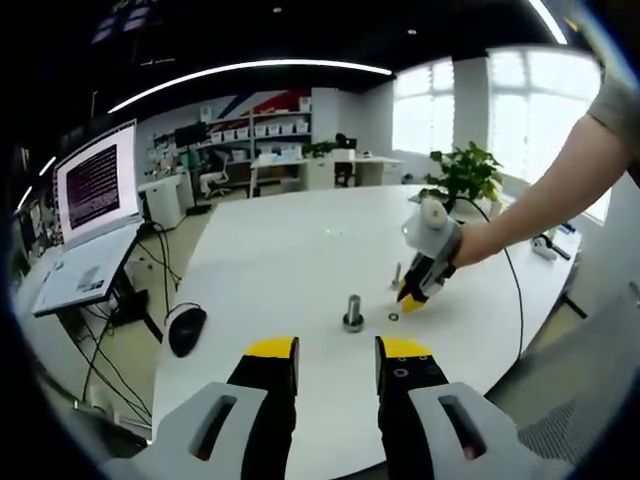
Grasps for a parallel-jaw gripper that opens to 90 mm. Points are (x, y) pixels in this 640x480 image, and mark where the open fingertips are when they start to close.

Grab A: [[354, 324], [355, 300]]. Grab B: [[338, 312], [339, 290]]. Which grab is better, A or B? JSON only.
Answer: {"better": "A", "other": "slips"}

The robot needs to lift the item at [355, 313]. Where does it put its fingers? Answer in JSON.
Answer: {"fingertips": [[334, 308], [372, 317]]}

